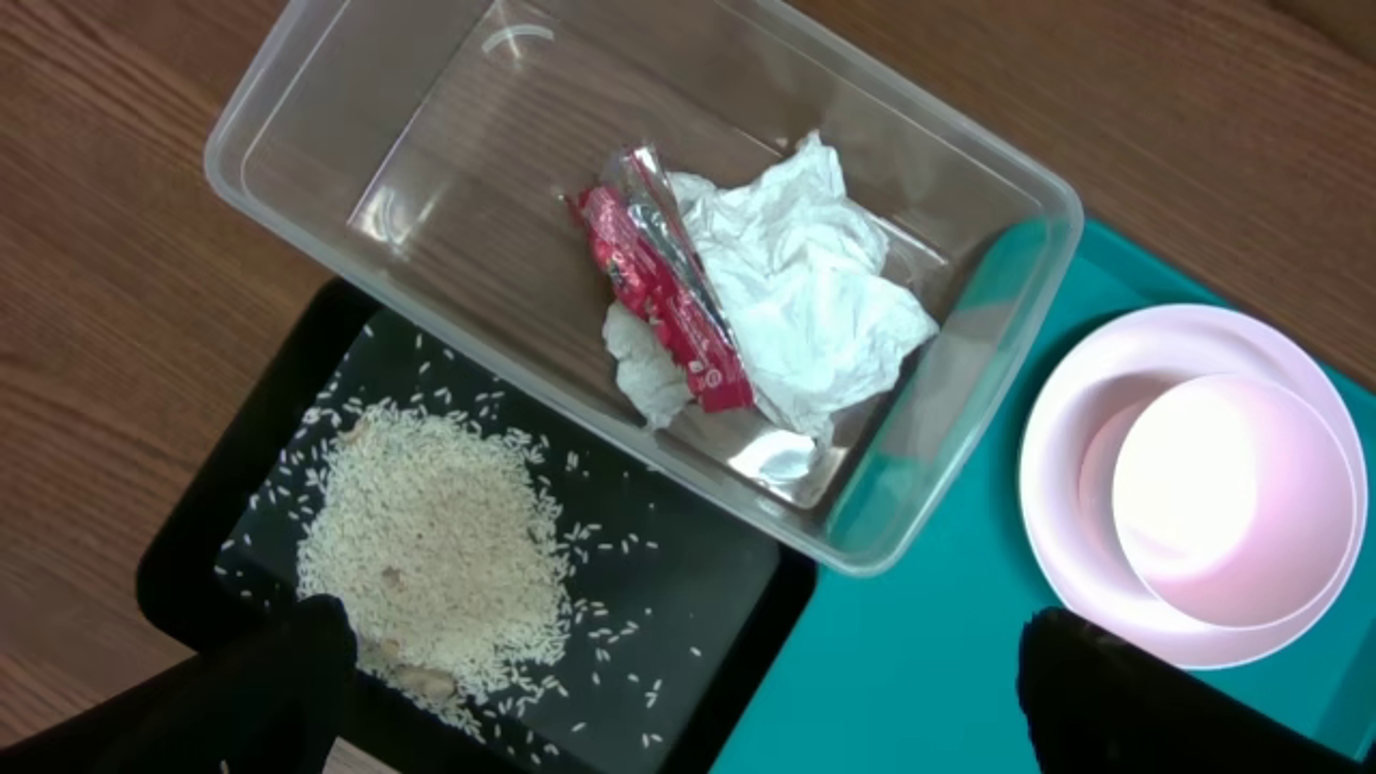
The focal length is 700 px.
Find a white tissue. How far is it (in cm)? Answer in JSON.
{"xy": [828, 323], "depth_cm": 34.8}
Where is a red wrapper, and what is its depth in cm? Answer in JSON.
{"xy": [628, 207], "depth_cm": 32.2}
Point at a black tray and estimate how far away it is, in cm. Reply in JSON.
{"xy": [723, 583], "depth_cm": 36.2}
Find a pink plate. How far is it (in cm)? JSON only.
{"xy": [1168, 345], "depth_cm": 37.2}
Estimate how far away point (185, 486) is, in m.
0.351
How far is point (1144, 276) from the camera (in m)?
0.379
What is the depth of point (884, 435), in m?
0.352
